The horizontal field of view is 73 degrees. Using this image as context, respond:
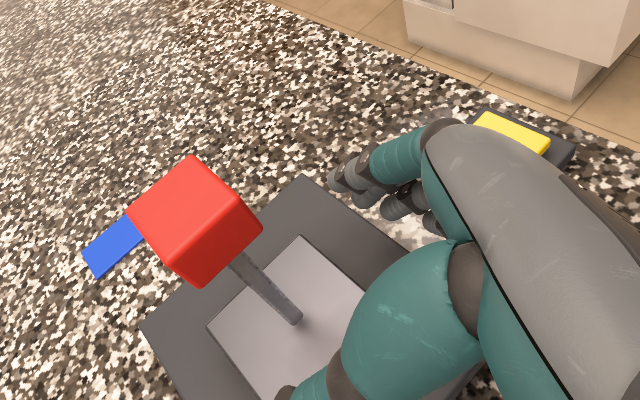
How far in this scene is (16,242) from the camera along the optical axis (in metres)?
0.374

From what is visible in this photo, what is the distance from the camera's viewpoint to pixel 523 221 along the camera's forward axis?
0.292ft

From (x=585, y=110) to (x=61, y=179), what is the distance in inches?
53.88

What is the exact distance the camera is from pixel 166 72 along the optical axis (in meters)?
0.453

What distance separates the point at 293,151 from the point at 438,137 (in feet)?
0.707

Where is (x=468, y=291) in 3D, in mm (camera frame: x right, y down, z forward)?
(32, 19, 92)

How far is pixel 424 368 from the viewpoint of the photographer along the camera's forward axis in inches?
3.90

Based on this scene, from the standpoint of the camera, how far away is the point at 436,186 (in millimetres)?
117

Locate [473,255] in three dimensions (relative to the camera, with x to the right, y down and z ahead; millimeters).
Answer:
(34, 12, 95)

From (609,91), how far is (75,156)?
143.0 cm

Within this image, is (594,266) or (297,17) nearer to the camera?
(594,266)

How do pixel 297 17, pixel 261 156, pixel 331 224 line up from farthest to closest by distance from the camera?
pixel 297 17 > pixel 261 156 > pixel 331 224

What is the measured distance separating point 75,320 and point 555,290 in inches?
12.78

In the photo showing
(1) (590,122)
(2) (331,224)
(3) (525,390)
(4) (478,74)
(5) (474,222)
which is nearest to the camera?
(3) (525,390)

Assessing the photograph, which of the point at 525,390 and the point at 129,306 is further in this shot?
the point at 129,306

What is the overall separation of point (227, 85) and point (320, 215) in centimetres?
20.0

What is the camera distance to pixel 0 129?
0.490 metres

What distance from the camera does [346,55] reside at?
1.252 ft

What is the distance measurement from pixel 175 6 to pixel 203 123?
9.09 inches

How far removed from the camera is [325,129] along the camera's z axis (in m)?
0.340

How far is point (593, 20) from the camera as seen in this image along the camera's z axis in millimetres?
1056

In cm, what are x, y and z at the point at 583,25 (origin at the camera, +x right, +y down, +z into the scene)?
(65.9, -43.7, 108.4)

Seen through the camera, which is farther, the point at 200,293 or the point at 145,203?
the point at 200,293
